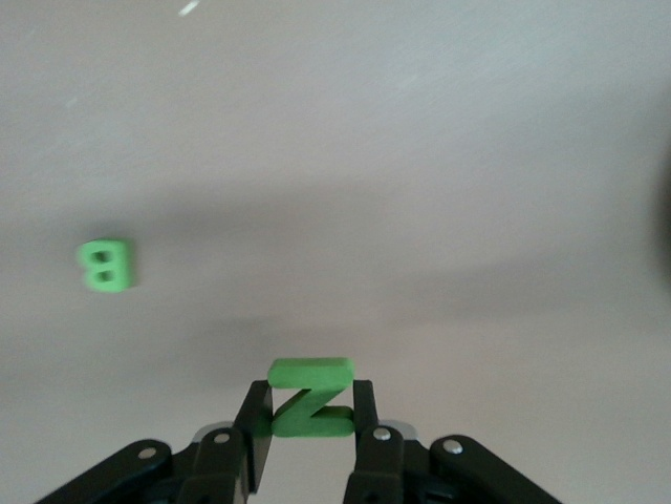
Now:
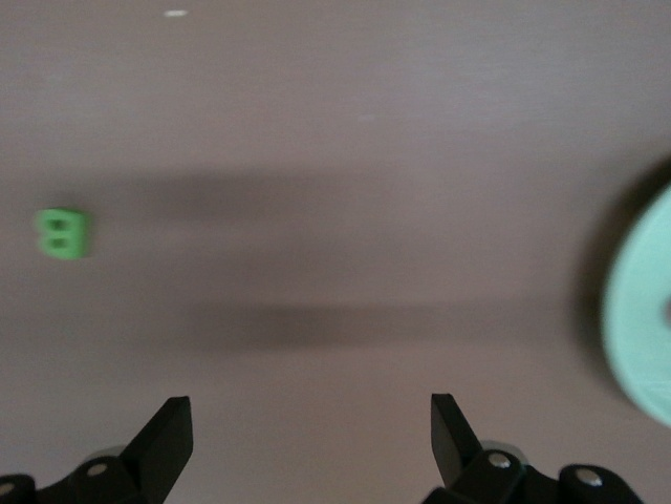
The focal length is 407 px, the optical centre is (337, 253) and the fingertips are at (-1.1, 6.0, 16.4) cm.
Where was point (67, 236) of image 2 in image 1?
[112, 267]
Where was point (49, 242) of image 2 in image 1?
[95, 276]
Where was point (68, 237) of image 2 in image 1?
[113, 269]
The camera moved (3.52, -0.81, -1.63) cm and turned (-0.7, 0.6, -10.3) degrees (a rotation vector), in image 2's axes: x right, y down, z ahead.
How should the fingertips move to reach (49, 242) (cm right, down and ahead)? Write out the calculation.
In image 1: (95, 276)
Lens distortion: small
Corrected for the turn = (95, 276) rotated by (0.7, -0.6, 10.3) degrees = (89, 227)
Parallax in x = 89 - 49 = 40 px
Pixels from centre = 89 - 337 = -248 px
Depth = (focal length * move right - pixels from centre * move ahead) / parallax = (407 * 3.52 - (-248) * (-1.63)) / 40 = (1432.64 - 404.24) / 40 = 1028.4 / 40 = 25.7 cm
Right of the camera ~ -18.4 cm
Down from the camera ~ -0.7 cm
Offset = (right, down, depth) - fingertips = (-18.4, -0.7, 25.7) - (-1.1, 6.0, 16.4) = (-17.3, -6.7, 9.3) cm
Between the fingers? no
